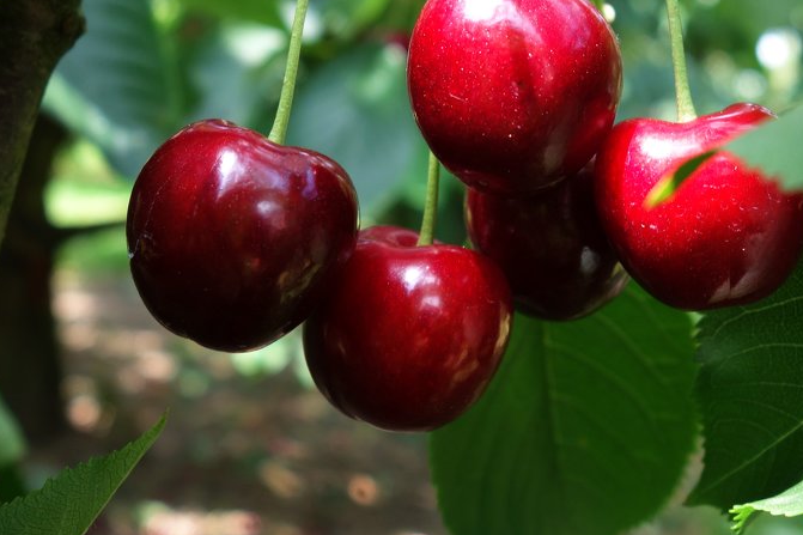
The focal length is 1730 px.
<question>distance camera the bright red cherry @ [236, 233]
Round it.</question>
<answer>19 cm</answer>
<question>distance camera the cherry @ [512, 78]
Round it.</question>
<answer>19 cm</answer>
<question>What's the camera depth reading for pixel [735, 210]? Round it.</question>
<answer>19 cm</answer>
<question>What distance is pixel [187, 188] from the camera at? Round it.</question>
<answer>19 cm</answer>
<question>Less than 40 cm between the lens and pixel [476, 362]? Reply YES or NO.</question>
<answer>YES</answer>
